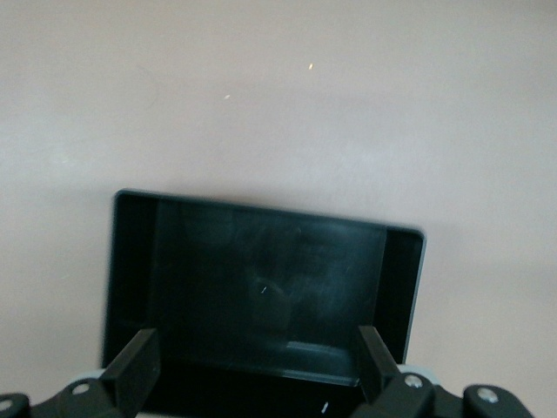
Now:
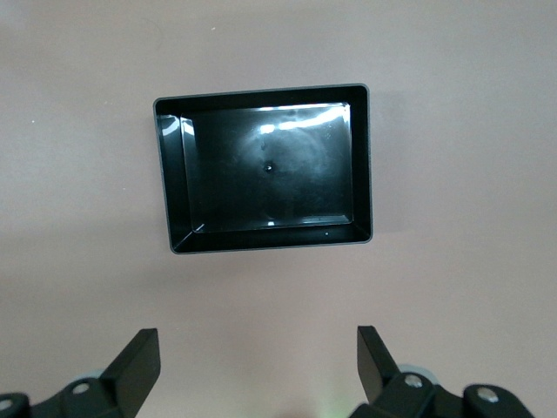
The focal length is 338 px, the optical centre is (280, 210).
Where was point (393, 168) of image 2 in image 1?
[429, 326]
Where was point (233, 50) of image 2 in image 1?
[247, 130]
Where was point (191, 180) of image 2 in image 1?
[156, 285]
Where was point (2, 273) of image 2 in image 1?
out of view
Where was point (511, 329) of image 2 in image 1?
out of view
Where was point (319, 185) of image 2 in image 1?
[326, 328]
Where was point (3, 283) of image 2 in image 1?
out of view
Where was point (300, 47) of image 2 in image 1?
[337, 144]
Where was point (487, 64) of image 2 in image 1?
out of view
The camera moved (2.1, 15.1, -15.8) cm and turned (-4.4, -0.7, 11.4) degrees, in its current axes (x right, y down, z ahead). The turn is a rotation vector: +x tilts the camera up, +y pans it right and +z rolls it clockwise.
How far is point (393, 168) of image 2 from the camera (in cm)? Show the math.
Same point in image 1: (429, 326)
Lens distortion: small
Without the rotation = (429, 326) rotated by (4.4, 0.7, -11.4) degrees = (448, 267)
Disparity in y = 267 - 168 = 99 px
Pixels from centre = 267 - 210 = 57 px
Depth = (focal length * move down - pixels from centre * move ahead) / disparity = (338 * 15.1 - 57 * (-15.8)) / 99 = (5103.8 - (-900.6)) / 99 = 6004.4 / 99 = 60.7 cm
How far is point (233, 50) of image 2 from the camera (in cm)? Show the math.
Same point in image 1: (247, 130)
Lens distortion: small
Without the rotation = (247, 130) rotated by (4.4, 0.7, -11.4) degrees = (232, 110)
Disparity in y = 110 - 50 = 60 px
Pixels from centre = 110 - 210 = -100 px
Depth = (focal length * move down - pixels from centre * move ahead) / disparity = (338 * 15.1 - (-100) * (-15.8)) / 60 = (5103.8 - 1580) / 60 = 3523.8 / 60 = 58.7 cm
